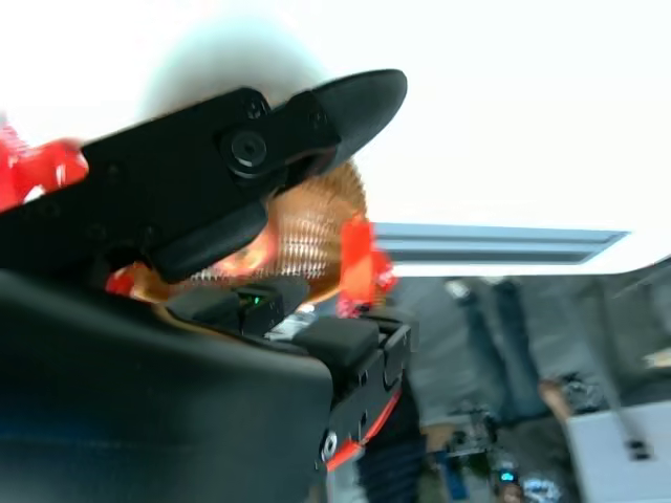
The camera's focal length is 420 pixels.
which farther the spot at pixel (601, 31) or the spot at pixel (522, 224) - The spot at pixel (522, 224).
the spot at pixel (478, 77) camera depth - 29.9cm.
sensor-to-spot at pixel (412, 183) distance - 39.8cm.
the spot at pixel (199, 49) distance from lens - 23.9cm.
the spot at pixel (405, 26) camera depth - 25.4cm.
